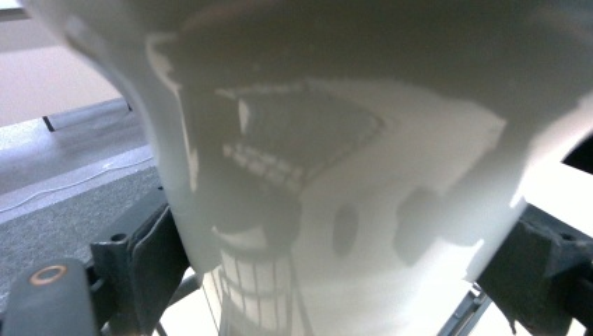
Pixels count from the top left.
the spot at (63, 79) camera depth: 111.0 centimetres
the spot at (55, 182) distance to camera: 129.8 centimetres
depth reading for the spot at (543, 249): 6.4 centimetres
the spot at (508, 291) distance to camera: 7.3 centimetres
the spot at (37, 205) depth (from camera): 119.2 centimetres
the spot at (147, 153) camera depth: 149.1 centimetres
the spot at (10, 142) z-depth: 151.9 centimetres
